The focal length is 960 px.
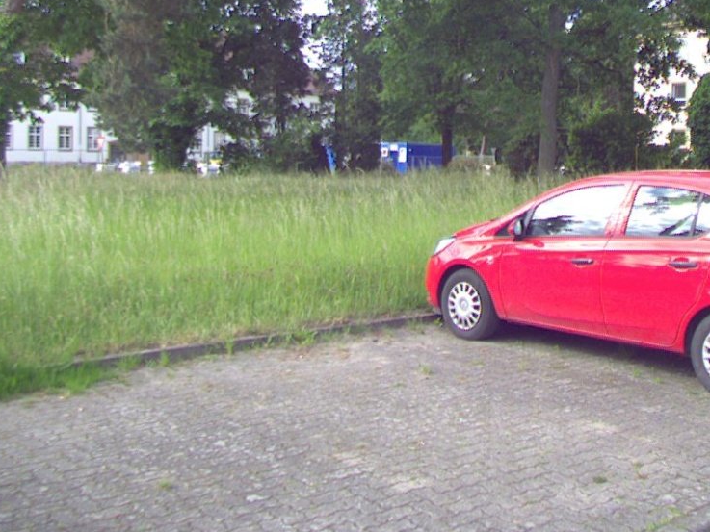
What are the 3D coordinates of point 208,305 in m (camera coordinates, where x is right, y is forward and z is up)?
(-1.24, 8.32, -0.31)

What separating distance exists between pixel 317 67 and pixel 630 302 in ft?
160

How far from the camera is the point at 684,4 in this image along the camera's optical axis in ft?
89.1

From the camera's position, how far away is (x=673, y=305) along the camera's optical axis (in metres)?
6.65

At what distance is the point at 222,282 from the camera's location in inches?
339

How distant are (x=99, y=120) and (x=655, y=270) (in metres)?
18.9

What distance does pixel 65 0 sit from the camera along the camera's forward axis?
29868mm

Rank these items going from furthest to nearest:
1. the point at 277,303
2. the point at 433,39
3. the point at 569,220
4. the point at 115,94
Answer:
the point at 433,39 → the point at 115,94 → the point at 277,303 → the point at 569,220

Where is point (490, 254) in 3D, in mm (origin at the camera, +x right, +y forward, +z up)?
(1145, 7971, 95)

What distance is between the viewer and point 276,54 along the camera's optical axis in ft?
179

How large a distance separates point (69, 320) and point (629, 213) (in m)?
4.28

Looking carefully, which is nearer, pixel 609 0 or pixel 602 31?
pixel 609 0

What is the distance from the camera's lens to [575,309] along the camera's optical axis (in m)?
7.37

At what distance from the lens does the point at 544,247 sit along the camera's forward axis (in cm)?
754

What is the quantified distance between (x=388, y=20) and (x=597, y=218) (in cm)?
4635

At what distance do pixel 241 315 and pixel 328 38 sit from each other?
150 ft

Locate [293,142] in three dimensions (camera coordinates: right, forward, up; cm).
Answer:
(-324, 5143, 642)

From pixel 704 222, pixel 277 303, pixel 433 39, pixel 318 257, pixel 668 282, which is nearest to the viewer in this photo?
pixel 668 282

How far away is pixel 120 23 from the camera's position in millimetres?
22342

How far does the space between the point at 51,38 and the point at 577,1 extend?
17.7m

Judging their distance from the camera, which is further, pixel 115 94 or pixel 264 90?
pixel 264 90

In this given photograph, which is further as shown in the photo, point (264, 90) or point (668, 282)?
point (264, 90)

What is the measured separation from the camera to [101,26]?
1026 inches
